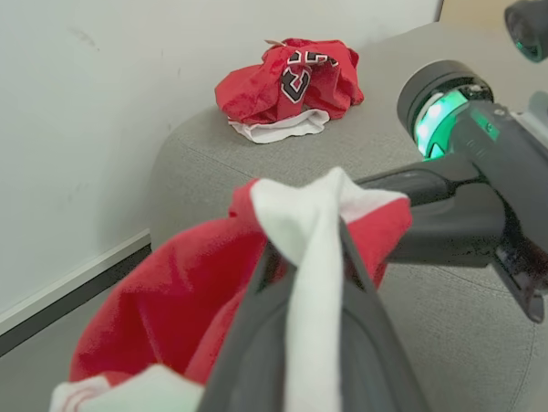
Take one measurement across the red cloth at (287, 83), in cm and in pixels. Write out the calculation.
True span ≈ 9.8 cm
Edge pixels: (285, 39), (290, 116)
Span in pixels = √((290 − 285)² + (116 − 39)²) = 77 px
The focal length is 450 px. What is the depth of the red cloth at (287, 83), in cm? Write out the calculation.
Depth = focal length × true span / span in pixels = 450 × 9.8 / 77 = 57.3 cm
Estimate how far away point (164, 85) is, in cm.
75.4
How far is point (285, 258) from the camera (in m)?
0.090
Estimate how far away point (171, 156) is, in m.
0.624
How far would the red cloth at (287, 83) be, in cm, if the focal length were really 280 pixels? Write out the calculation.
Depth = focal length × true span / span in pixels = 280 × 9.8 / 77 = 35.6 cm
